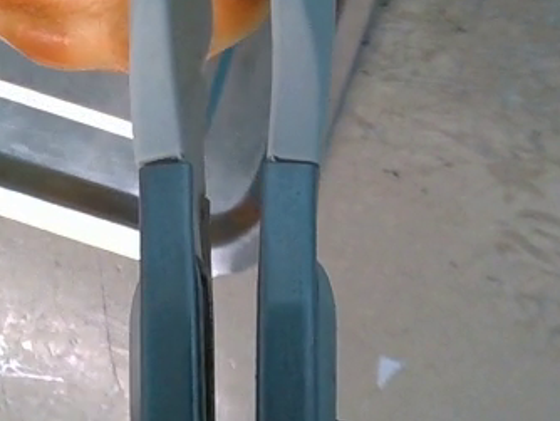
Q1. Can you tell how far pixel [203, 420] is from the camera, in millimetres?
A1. 85 mm, roughly.

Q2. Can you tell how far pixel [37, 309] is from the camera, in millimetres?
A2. 256 mm, roughly.

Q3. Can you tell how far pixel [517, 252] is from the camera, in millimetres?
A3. 258 mm, roughly.

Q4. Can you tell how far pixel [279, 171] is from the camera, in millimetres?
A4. 93 mm, roughly.

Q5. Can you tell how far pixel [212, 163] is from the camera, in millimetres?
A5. 245 mm, roughly.

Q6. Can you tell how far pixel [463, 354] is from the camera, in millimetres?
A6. 266 mm, roughly.

